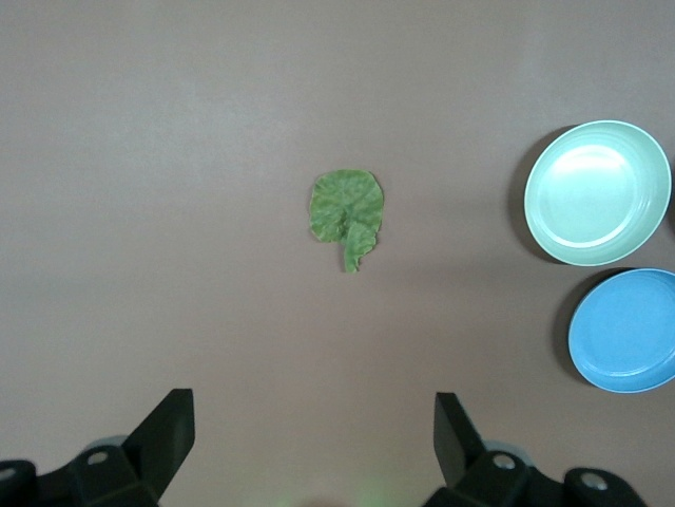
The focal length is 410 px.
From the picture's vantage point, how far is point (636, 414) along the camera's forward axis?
65.2 cm

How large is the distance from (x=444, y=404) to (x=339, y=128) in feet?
1.588

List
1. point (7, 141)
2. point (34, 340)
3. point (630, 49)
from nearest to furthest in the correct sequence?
point (630, 49), point (7, 141), point (34, 340)

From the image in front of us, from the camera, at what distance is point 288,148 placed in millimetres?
571

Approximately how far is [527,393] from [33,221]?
0.801 meters

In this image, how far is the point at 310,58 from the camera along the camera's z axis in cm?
54.5

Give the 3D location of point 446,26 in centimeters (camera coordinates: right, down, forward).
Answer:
(13.9, -30.4, 53.4)

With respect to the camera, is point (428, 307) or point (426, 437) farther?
point (426, 437)

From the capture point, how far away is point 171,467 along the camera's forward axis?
0.434 feet

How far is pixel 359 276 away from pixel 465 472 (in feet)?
1.648

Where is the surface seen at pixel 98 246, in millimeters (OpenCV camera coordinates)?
(-361, -17, 606)

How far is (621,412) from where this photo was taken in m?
0.651

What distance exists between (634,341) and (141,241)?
760mm

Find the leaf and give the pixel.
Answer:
(346,214)

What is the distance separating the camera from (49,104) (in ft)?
1.844

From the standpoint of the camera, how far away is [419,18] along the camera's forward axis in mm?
532

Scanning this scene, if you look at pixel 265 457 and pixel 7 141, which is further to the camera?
pixel 265 457

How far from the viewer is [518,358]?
0.635 meters
